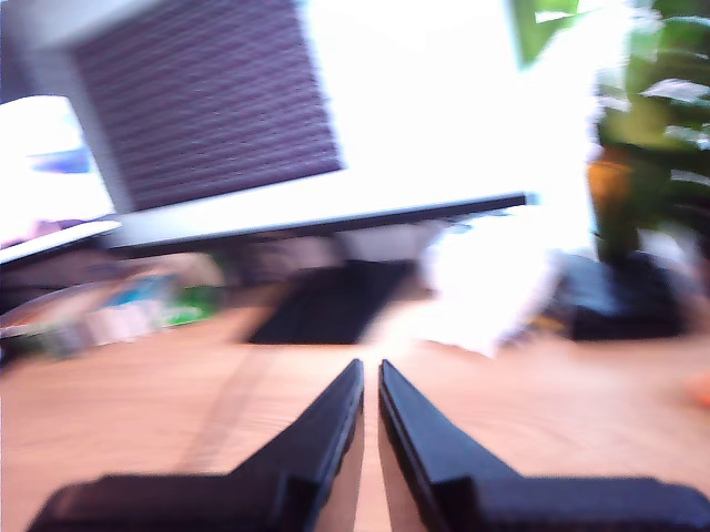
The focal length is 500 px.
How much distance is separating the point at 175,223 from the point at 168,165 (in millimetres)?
72

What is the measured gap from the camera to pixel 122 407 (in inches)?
21.73

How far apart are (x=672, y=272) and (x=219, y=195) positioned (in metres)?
0.454

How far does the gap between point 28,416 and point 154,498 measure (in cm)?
67.6

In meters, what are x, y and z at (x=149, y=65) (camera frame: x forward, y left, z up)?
(0.527, 0.220, 0.208)

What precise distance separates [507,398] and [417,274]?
0.871 ft

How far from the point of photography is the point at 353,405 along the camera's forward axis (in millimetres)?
103

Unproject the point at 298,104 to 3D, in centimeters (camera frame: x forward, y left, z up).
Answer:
(47.2, 5.8, 15.1)

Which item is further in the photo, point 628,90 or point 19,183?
point 19,183

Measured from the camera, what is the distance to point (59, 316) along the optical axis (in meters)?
0.739

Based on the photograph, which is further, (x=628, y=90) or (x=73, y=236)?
(x=73, y=236)

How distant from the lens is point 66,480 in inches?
18.17

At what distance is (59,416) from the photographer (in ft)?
1.890

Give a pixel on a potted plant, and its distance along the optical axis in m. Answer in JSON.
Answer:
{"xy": [655, 121], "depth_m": 0.344}

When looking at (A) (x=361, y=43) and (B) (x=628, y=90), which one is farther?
(A) (x=361, y=43)

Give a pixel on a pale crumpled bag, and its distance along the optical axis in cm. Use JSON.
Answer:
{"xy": [489, 287], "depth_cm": 47.2}

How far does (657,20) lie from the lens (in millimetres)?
375

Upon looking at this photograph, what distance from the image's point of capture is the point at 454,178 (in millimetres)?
435

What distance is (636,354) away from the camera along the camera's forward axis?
0.390 m
